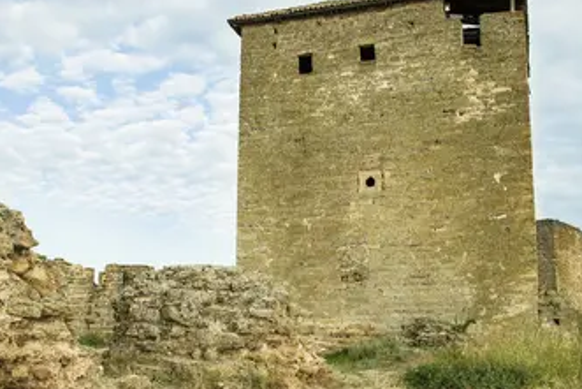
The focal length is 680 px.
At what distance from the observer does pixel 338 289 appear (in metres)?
14.3

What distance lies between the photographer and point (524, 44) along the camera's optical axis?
14023 millimetres

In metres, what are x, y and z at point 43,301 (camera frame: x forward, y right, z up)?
(4.17, -1.48, -0.65)

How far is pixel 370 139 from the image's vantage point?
48.0 feet

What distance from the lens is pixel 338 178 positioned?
14718mm

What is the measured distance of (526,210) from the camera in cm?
1326

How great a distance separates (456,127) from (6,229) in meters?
11.3

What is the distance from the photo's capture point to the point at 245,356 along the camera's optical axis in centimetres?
659

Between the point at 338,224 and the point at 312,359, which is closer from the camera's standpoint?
the point at 312,359

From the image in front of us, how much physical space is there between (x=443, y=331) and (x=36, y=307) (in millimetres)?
10344

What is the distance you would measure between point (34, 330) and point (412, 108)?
11464 millimetres

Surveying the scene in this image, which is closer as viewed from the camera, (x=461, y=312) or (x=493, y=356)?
(x=493, y=356)

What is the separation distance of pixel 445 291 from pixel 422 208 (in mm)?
1763

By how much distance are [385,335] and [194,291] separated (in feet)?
25.0

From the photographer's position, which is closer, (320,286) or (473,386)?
(473,386)

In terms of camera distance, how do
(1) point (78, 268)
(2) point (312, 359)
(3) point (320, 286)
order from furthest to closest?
(3) point (320, 286)
(1) point (78, 268)
(2) point (312, 359)

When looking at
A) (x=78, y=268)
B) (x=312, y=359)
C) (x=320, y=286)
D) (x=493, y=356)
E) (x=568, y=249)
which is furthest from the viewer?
(x=568, y=249)

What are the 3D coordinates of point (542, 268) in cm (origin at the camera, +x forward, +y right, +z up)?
(1669, 628, -184)

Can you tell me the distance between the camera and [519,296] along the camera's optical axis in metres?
13.0

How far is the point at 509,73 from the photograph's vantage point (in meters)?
13.9

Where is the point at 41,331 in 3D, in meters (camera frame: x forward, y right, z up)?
(4.08, -1.46, -0.81)

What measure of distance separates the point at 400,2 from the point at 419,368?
8370mm

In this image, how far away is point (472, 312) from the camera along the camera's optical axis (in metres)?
13.3
